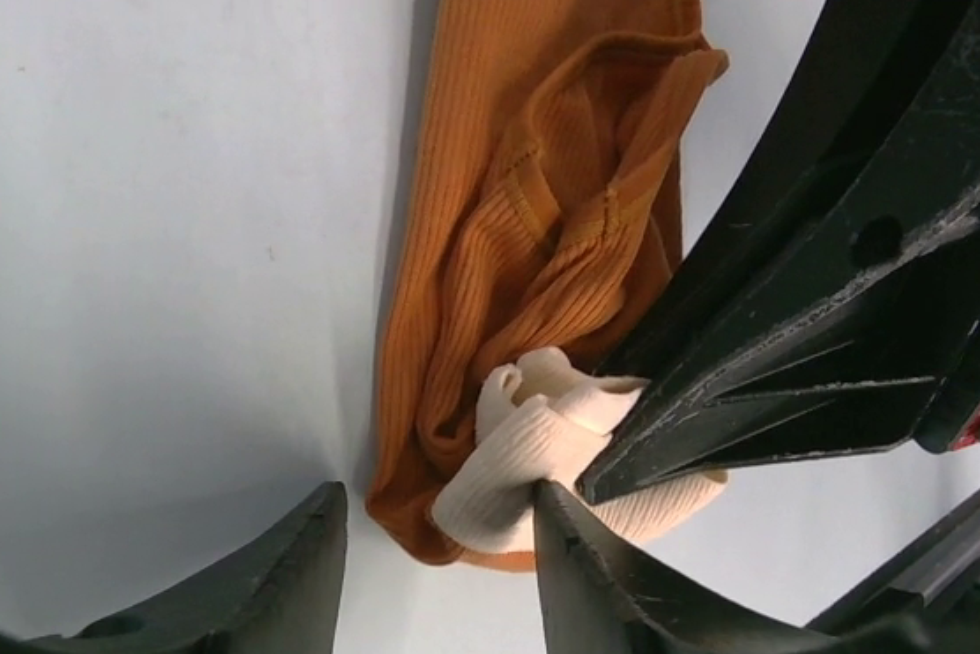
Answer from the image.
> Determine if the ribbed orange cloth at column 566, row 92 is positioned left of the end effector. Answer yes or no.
No
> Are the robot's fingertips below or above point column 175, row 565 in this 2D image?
Above
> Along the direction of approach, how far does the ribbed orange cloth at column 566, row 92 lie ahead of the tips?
Around 3.2 in
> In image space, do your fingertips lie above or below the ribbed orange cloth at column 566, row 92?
Below
